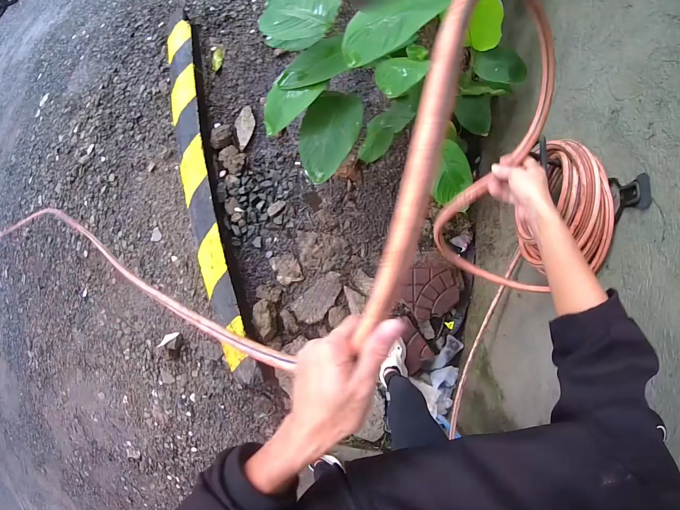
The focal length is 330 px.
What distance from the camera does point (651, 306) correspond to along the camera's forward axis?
1.018 ft

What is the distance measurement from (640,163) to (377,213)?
0.95 m

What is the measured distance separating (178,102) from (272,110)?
2.533 feet

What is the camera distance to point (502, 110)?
3.357 feet

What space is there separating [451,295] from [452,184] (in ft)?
1.62

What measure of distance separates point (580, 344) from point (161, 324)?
1.52m

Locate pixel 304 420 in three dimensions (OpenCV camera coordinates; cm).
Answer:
(-2.9, 12.5, 22.5)

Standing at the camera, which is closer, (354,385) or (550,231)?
(354,385)

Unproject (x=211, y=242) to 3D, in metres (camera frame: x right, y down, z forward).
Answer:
(-0.494, -0.052, 1.184)

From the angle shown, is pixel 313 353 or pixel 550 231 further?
pixel 550 231

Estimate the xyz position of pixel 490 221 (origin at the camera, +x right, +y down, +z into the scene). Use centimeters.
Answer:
(51.8, -12.4, 104.4)

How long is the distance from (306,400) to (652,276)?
0.51m

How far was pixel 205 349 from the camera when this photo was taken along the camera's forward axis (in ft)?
4.18

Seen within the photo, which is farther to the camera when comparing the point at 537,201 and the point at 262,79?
the point at 262,79

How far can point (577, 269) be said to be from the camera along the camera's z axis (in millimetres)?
287

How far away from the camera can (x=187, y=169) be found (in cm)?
116.7

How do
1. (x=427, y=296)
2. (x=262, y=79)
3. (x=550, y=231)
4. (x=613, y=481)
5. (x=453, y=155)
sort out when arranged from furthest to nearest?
(x=262, y=79)
(x=427, y=296)
(x=453, y=155)
(x=550, y=231)
(x=613, y=481)

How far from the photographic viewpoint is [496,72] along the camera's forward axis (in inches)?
26.98

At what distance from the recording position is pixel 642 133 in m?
0.34

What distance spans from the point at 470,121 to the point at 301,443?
97.2cm

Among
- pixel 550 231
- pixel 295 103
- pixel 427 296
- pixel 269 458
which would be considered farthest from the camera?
pixel 427 296

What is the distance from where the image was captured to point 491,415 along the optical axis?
78.9cm

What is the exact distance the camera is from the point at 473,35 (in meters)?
0.61
